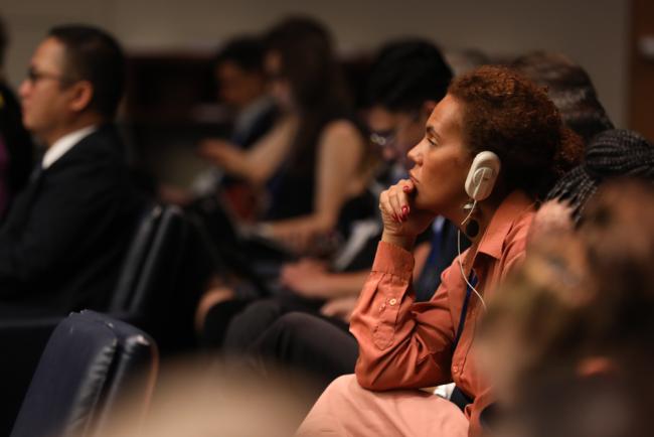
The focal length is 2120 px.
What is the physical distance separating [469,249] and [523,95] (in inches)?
13.0

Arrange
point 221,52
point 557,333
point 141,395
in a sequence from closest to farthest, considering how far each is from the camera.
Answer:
point 557,333
point 141,395
point 221,52

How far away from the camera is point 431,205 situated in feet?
11.7

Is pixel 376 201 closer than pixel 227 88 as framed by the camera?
Yes

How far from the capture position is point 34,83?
6.28 m

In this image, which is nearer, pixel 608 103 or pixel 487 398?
pixel 487 398

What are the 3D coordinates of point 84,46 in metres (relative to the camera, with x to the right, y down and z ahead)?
(-0.72, -0.51, 6.27)

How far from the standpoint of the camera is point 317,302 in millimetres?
6687

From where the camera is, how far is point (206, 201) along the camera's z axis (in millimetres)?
7848

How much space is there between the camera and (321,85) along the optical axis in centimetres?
879

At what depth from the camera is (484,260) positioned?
11.0 ft

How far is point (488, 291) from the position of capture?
3.29 meters

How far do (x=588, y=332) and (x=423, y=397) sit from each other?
165 centimetres

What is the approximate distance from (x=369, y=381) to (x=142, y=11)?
11.2 meters

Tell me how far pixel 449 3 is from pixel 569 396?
1295 cm

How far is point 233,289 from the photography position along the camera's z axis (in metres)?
6.97

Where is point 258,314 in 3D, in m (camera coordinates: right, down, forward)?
(-0.16, 0.22, 4.93)

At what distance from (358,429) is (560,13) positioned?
11.5 meters

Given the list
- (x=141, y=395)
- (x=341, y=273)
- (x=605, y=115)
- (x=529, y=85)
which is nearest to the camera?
(x=141, y=395)

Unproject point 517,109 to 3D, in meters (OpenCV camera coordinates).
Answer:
(0.30, -0.17, 3.34)

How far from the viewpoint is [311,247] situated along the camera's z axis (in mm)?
8375

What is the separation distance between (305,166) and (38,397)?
18.8ft

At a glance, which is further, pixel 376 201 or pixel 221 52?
pixel 221 52
